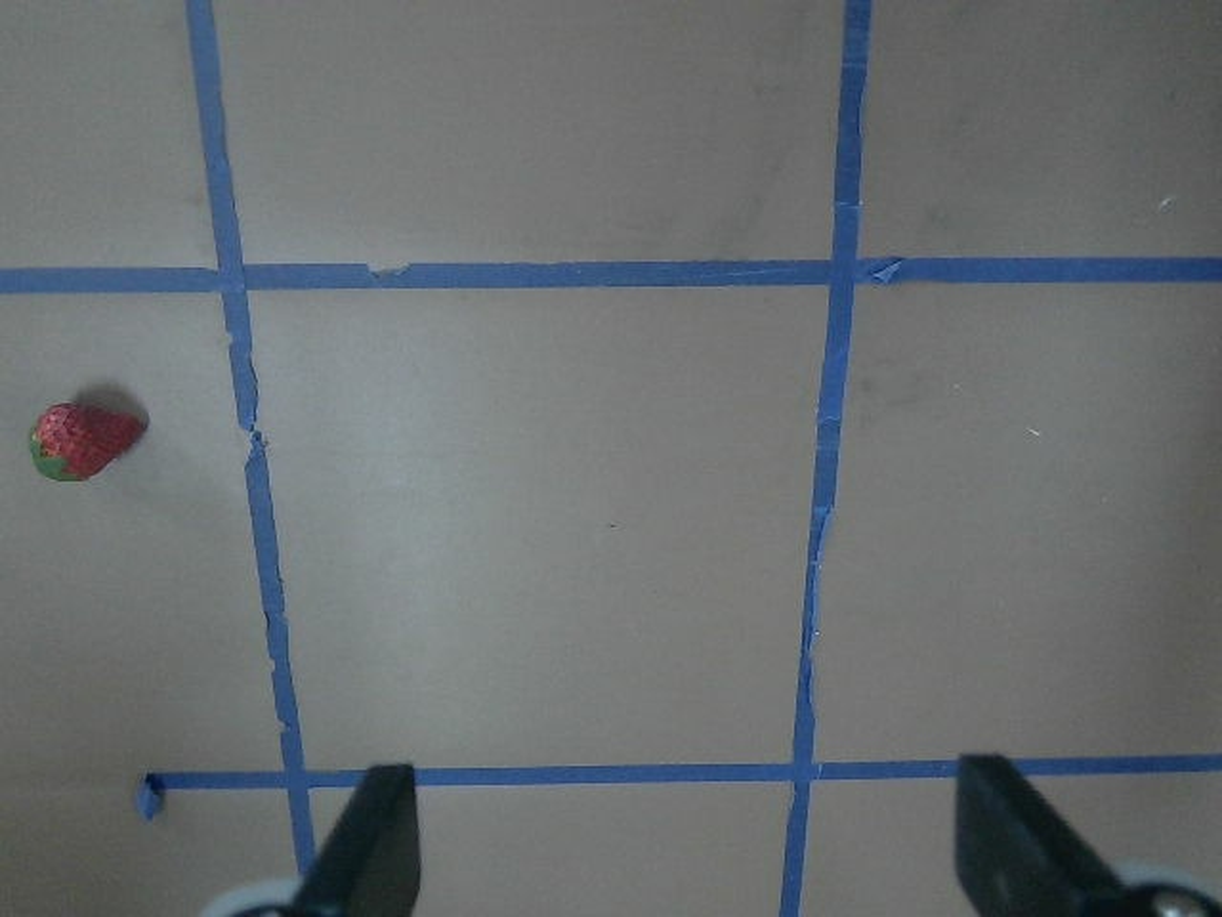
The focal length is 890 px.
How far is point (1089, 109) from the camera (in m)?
0.339
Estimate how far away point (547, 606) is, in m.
0.399
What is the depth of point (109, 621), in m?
0.397
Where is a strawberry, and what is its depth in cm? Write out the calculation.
Position in the image: (79, 440)
Endpoints: (87, 405), (87, 476)
Size in pixels = 476 - 405 = 71 px
Real size ≈ 2.8 cm
Distance from the camera = focal length * real size / size in pixels = 890 * 2.8 / 71 = 35.1 cm
